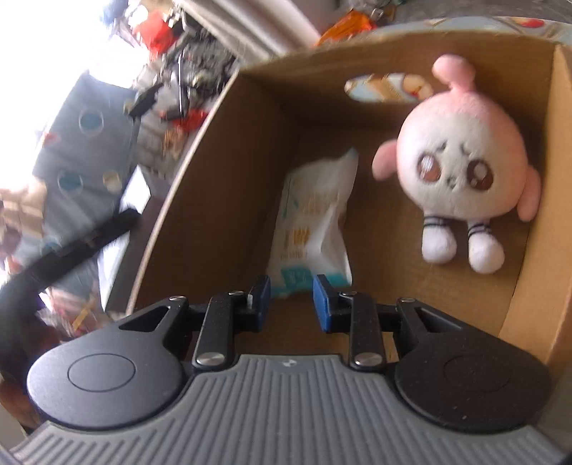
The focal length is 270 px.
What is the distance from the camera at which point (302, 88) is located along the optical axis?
26.2 centimetres

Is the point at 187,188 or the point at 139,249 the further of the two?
the point at 139,249

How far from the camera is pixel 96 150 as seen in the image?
1.654 metres

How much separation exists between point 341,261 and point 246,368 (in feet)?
0.602

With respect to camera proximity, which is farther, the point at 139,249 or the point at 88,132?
the point at 88,132

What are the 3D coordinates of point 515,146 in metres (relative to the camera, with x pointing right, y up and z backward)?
(0.148, 0.048, -0.126)

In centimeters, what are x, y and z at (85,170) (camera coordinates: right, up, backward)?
(-160.2, 38.1, -163.0)

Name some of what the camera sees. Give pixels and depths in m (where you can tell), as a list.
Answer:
- round pink-and-white plush doll [465, 164]: 0.145 m
- swab packet [315, 221]

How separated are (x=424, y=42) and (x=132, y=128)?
2.240 m

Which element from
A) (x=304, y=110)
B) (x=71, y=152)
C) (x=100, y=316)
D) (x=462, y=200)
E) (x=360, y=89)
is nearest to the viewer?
(x=462, y=200)

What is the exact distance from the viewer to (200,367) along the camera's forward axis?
54mm

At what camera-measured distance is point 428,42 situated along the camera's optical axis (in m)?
0.138

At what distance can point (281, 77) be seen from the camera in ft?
0.849

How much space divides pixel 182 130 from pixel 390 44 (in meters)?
1.935

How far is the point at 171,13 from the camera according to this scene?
141.3cm

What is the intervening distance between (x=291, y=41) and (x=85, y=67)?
1.698m

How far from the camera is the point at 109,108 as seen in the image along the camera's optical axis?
63.93 inches

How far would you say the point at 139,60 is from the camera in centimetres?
172.9
